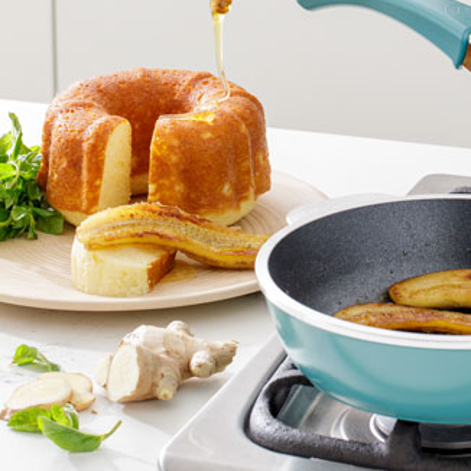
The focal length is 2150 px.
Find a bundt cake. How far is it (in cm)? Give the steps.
Position in the image: (156, 145)
Opposite edges: (44, 142), (266, 148)
Size in pixels = √((266 − 44)² + (148 − 142)²) = 222 px
Physical size ≈ 16.9 cm
Distance from the camera = focal length × physical size / size in pixels = 2150 × 16.9 / 222 = 163.7 cm
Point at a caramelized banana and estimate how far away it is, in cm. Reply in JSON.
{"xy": [434, 320], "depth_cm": 126.2}
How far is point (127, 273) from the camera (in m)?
1.47
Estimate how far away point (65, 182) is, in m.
1.61
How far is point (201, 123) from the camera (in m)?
1.64
